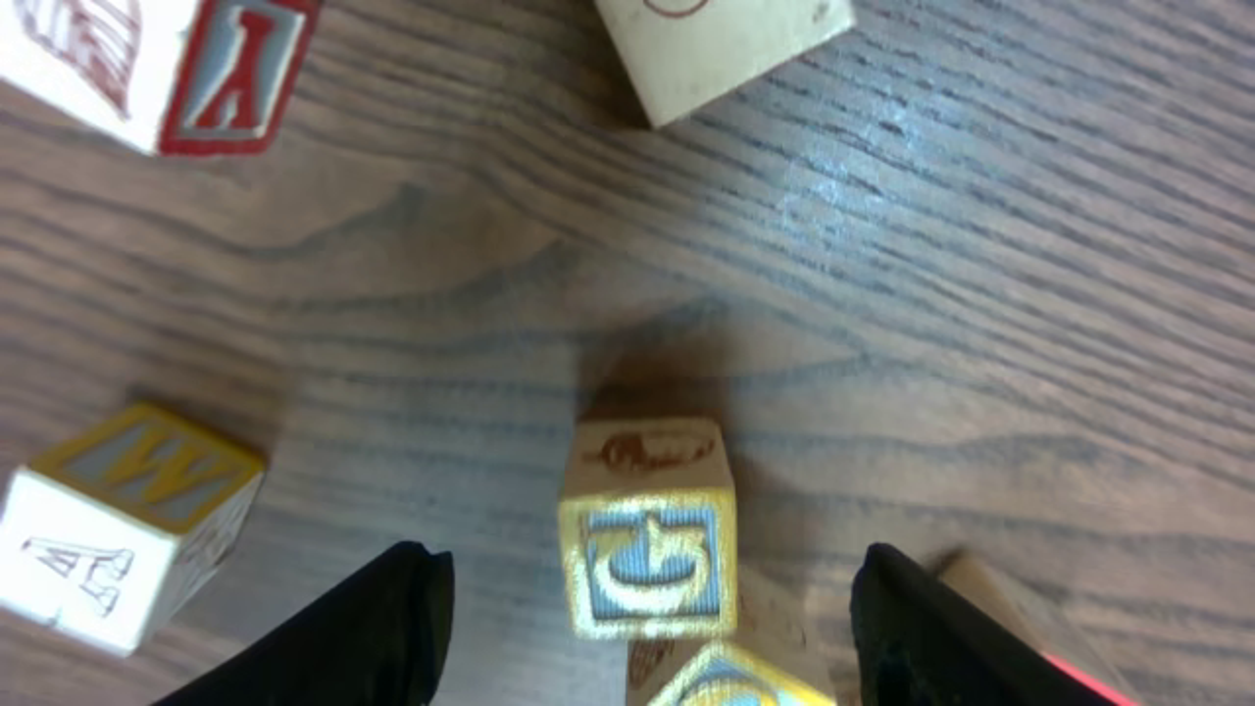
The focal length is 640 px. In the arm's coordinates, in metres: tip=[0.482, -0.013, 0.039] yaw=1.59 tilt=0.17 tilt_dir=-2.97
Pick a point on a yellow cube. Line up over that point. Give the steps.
Yellow cube: at (759, 667)
Going straight down, the gripper lands at: (625, 533)
Error right in the image ≈ 0.025 m
Error up in the image ≈ -0.029 m
Image right, in the arm's axes = (cos(yaw), sin(yaw)) = (cos(1.59), sin(1.59)) = (-0.019, 1.000)
Image up, in the arm's axes = (-sin(yaw), cos(yaw)) = (-1.000, -0.019)
Move = error right * image right + error up * image up = 0.025 * (-0.019, 1.000) + (-0.029) * (-1.000, -0.019) = (0.029, 0.026) m
Goal = tip + move = (0.482, -0.013) + (0.029, 0.026) = (0.511, 0.013) m
Length of the move = sqrt(0.029^2 + 0.026^2) = 0.039 m
Lined up already (within 0.02 m)? 0.039 >= 0.02, so no
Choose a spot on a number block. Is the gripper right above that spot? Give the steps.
Number block: at (128, 503)
Going straight down, the gripper lands at: (625, 533)
Error right in the image ≈ -0.090 m
Error up in the image ≈ 0.001 m
Image right, in the arm's axes = (cos(yaw), sin(yaw)) = (cos(1.59), sin(1.59)) = (-0.019, 1.000)
Image up, in the arm's axes = (-sin(yaw), cos(yaw)) = (-1.000, -0.019)
Move = error right * image right + error up * image up = -0.090 * (-0.019, 1.000) + 0.001 * (-1.000, -0.019) = (0.001, -0.090) m
Goal = tip + move = (0.482, -0.013) + (0.001, -0.090) = (0.483, -0.103) m
Length of the move = sqrt(0.001^2 + (-0.090)^2) = 0.090 m
Lined up (within 0.02 m)? 0.090 >= 0.02, so no
